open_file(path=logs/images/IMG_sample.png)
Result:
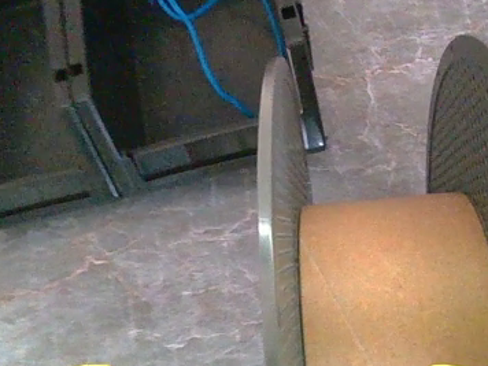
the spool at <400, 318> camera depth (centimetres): 15.2
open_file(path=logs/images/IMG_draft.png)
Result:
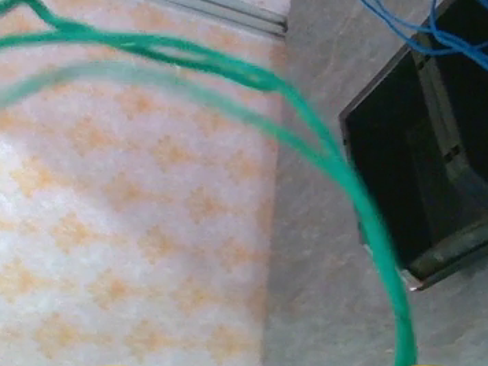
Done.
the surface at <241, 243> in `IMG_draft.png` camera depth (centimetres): 87.1
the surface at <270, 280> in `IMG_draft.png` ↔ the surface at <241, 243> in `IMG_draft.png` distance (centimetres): 10.7
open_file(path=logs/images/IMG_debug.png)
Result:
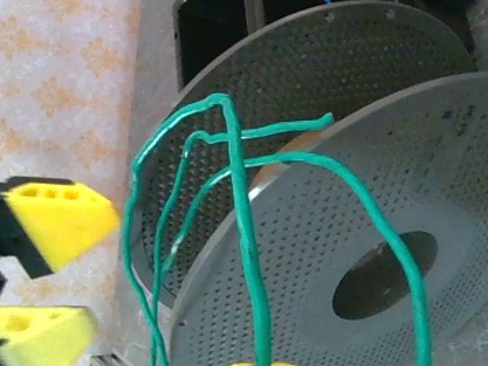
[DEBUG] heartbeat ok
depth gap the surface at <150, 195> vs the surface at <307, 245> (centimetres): 6.0
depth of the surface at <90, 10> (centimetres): 82.3
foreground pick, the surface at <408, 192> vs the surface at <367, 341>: surface at <408, 192>
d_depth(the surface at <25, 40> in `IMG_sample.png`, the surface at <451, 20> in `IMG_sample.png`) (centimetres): 5.7
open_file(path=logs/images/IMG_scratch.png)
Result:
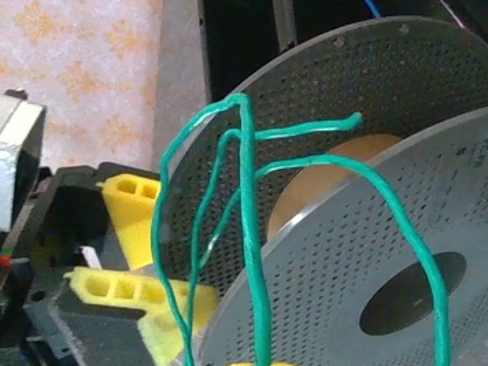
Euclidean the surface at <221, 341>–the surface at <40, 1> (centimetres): 71.5
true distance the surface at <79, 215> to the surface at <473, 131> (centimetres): 20.5
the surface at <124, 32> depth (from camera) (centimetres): 82.7
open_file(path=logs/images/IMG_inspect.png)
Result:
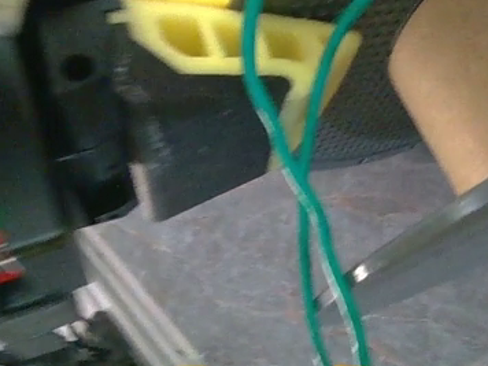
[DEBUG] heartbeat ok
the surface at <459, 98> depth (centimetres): 14.0
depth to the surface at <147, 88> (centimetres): 10.3
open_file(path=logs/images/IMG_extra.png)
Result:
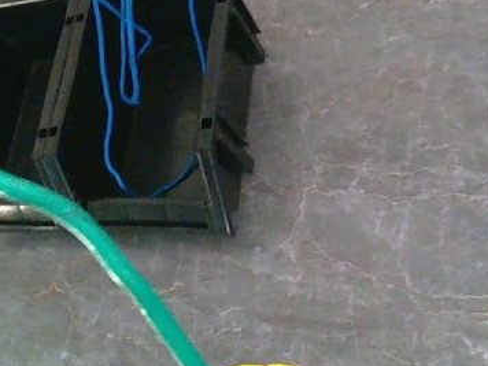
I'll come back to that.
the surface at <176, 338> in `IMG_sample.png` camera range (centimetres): 31.6
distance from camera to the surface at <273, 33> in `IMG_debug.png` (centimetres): 20.4
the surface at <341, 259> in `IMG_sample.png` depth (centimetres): 16.0
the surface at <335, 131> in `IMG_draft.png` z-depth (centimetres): 68.7
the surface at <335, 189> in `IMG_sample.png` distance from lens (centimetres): 31.8
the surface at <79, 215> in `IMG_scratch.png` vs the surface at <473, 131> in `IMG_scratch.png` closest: surface at <473, 131> in `IMG_scratch.png`
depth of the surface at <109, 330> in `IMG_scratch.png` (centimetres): 22.2
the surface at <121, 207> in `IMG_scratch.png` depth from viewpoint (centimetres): 28.1
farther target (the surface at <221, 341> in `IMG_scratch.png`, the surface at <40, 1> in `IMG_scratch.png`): surface at <40, 1> in `IMG_scratch.png`
